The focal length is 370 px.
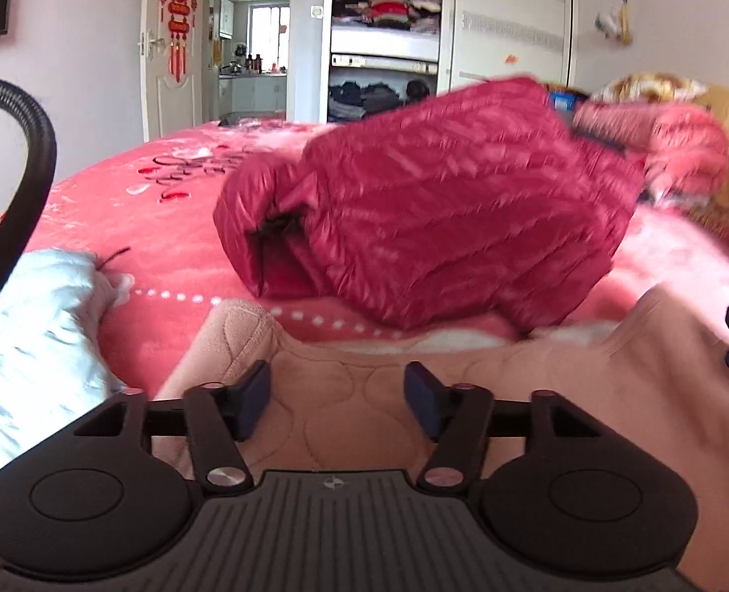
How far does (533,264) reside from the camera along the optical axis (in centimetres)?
33.6

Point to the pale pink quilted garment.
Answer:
(359,388)

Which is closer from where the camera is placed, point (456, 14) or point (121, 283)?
point (121, 283)

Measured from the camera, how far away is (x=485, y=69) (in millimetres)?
1910

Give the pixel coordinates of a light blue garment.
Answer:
[29,343]

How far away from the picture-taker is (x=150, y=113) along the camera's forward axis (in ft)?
6.501

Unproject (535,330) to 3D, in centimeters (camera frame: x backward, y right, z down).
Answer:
(-29.5, 14.8, 3.1)

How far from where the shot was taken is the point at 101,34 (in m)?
1.291

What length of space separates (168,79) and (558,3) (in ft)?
9.140

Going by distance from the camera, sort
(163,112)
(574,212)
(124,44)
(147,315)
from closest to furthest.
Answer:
(147,315)
(574,212)
(124,44)
(163,112)

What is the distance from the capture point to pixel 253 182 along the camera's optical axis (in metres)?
0.254

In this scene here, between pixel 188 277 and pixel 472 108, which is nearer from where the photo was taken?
pixel 188 277

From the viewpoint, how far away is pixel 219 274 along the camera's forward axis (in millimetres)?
337

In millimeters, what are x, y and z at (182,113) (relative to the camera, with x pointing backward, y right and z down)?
(-2374, -1410, -1425)

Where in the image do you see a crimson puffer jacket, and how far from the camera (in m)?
(433, 203), 0.378 m

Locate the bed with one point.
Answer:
[109, 203]

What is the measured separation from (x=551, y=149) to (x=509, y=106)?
8.7 centimetres

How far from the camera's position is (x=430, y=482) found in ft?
0.200

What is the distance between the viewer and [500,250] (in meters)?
0.353

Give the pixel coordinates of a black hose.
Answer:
(40, 163)

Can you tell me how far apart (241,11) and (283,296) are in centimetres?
351.9

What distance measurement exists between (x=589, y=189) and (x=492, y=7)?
2092 mm
